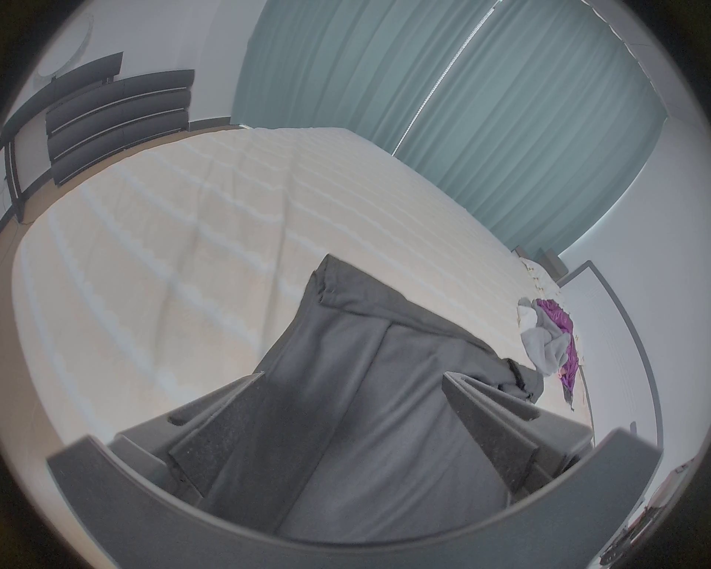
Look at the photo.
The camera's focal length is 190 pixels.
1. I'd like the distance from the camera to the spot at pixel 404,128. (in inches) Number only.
43.2
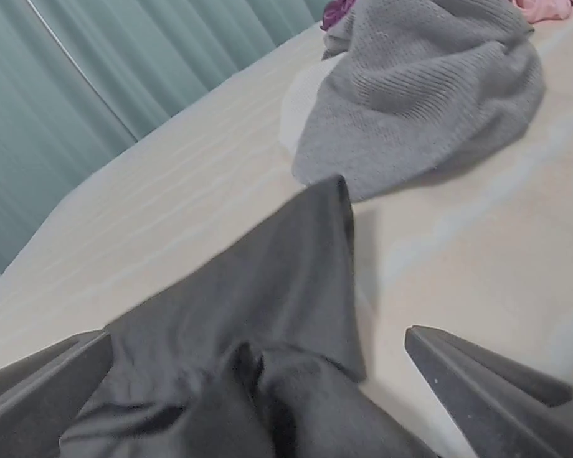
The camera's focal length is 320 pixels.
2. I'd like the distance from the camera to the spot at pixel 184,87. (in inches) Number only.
50.7
